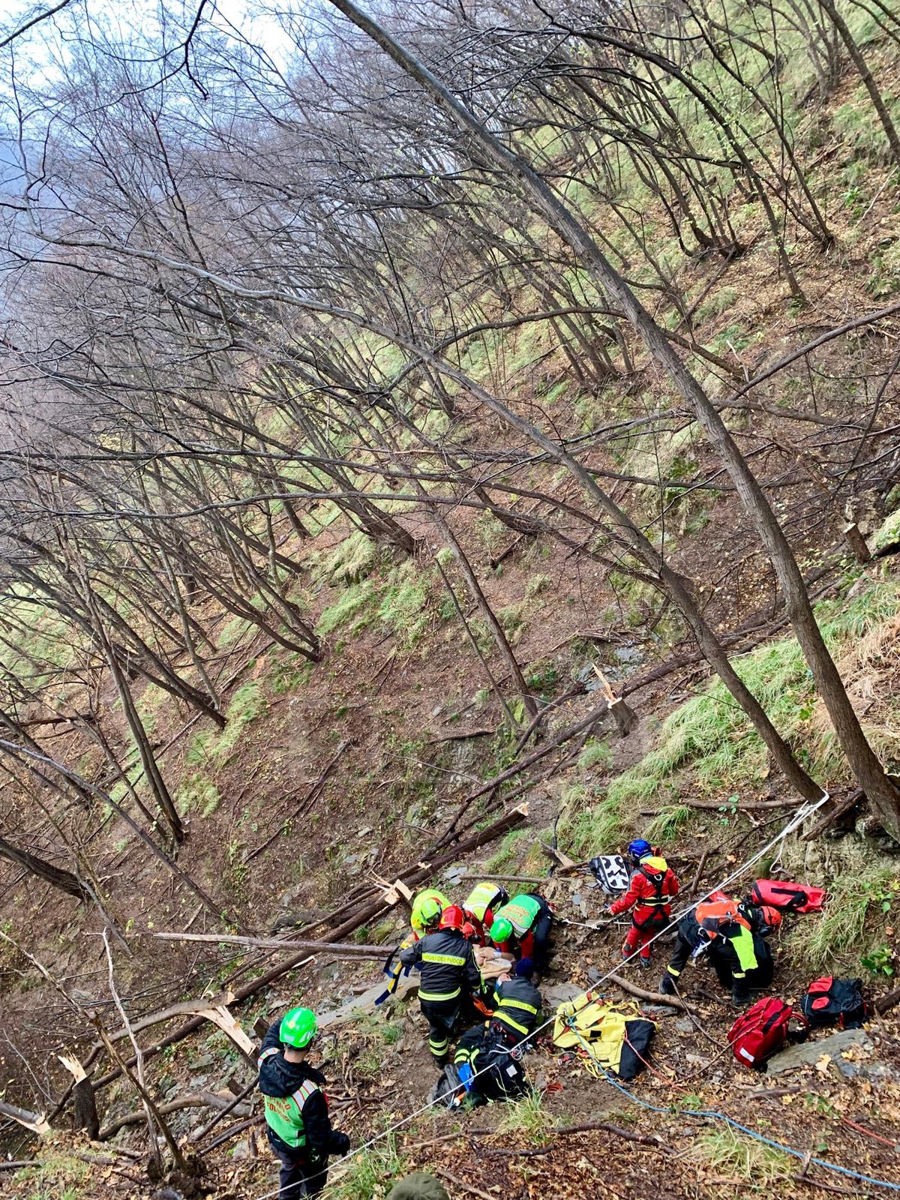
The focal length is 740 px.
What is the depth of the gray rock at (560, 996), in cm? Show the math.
Edge pixels: (541, 991), (584, 991)
Actual size ≈ 32.5 cm
Apparent size = 584 - 541 = 43 px
Distance = focal length · actual size / apparent size = 740 · 32.5 / 43 = 559.3 cm
